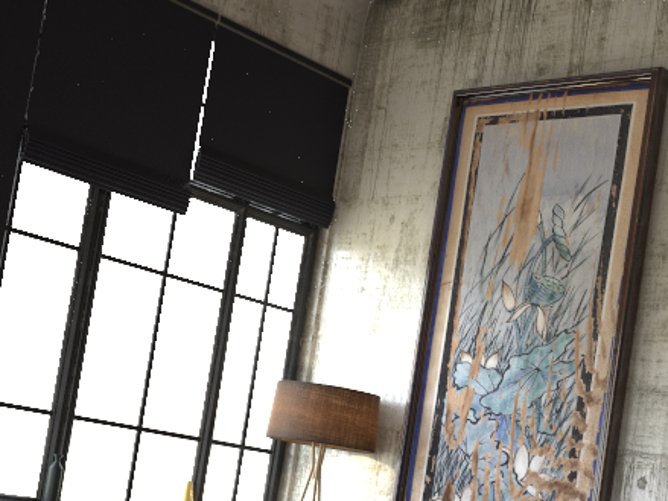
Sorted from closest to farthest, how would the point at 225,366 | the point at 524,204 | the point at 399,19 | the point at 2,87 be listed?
the point at 2,87 → the point at 524,204 → the point at 225,366 → the point at 399,19

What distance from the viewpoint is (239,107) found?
9485mm

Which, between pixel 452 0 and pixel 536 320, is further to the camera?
pixel 452 0

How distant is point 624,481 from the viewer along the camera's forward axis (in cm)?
782

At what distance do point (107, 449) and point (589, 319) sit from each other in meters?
3.19

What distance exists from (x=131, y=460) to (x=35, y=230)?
162 cm

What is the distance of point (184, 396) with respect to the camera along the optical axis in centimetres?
919

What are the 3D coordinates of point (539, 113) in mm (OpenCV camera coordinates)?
(1343, -889, 8894)

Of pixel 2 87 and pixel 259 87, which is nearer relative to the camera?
pixel 2 87

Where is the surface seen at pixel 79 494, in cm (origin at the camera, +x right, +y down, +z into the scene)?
(-161, 154, 857)

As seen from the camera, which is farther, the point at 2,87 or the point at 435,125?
the point at 435,125

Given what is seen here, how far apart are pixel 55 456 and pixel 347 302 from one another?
97.9 inches

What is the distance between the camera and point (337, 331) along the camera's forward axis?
32.1 ft

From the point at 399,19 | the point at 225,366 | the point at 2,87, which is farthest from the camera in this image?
the point at 399,19

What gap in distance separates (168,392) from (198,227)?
3.72 ft

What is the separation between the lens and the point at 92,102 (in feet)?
28.3

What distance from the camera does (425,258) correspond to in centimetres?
937

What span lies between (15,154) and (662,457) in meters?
4.20

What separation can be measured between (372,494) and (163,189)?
8.11 ft

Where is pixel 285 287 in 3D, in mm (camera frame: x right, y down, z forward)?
(-350, 269, 9865)

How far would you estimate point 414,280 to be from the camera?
30.8 ft

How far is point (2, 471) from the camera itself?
819 centimetres

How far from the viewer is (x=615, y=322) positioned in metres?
8.08
